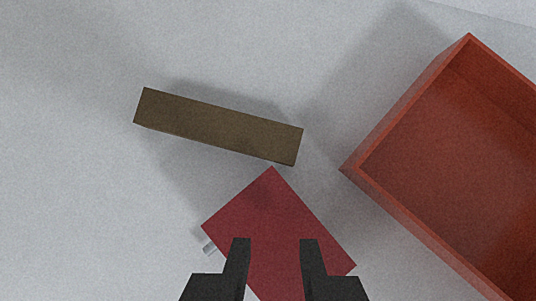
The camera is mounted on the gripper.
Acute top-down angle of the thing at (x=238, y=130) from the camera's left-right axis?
15°.

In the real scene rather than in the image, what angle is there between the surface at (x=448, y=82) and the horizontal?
0°.

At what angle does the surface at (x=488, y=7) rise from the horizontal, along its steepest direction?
90°.

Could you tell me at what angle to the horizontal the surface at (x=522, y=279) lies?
90°.

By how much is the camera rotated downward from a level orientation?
85°.

